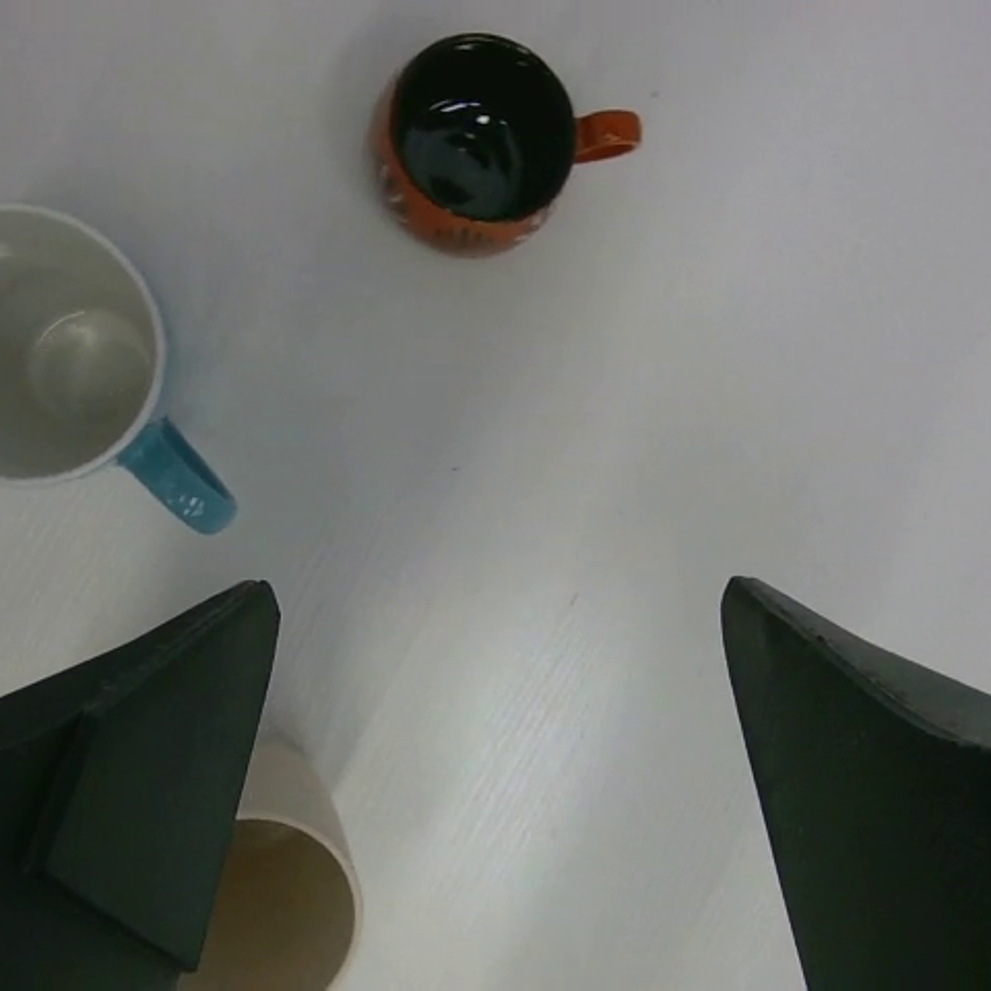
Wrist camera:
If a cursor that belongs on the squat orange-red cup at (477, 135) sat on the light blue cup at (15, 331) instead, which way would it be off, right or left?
left
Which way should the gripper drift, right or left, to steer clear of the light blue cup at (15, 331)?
right
